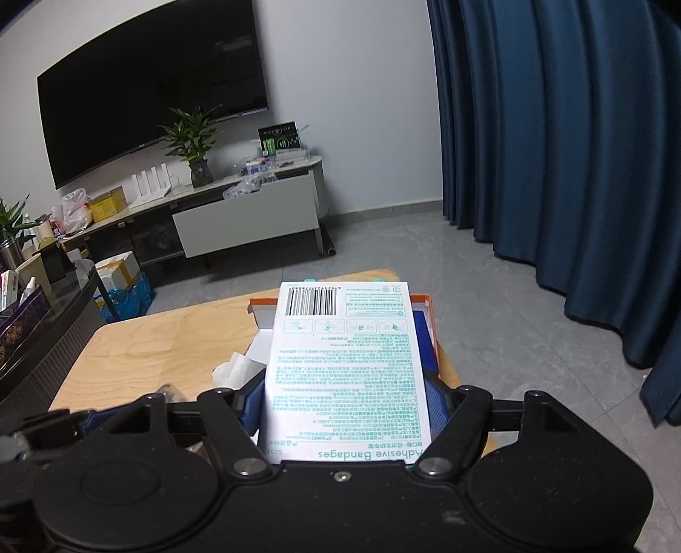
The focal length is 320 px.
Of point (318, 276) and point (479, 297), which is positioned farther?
point (318, 276)

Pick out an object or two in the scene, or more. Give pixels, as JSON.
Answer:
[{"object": "dark cabinet", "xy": [46, 339]}]

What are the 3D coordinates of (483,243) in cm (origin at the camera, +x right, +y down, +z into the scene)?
(67.8, -27.2, 142.4)

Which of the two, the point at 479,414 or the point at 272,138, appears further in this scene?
the point at 272,138

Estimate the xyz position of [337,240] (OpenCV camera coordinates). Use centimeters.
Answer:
(-2.8, -30.5, 163.1)

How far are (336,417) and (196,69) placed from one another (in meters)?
1.757

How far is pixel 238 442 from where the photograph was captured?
66mm

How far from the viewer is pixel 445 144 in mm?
1471

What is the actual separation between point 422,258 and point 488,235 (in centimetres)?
37.2

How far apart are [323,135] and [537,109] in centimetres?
107.9

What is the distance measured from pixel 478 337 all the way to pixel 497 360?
0.113 metres

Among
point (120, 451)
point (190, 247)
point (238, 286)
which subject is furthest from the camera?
point (238, 286)

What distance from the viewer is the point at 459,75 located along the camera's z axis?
114.8 cm

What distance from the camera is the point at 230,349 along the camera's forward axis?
407 mm

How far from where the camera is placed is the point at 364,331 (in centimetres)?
13.7

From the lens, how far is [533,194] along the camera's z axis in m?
1.039

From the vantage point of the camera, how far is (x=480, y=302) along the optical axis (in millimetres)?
1062

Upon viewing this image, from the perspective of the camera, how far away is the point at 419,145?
1.611m
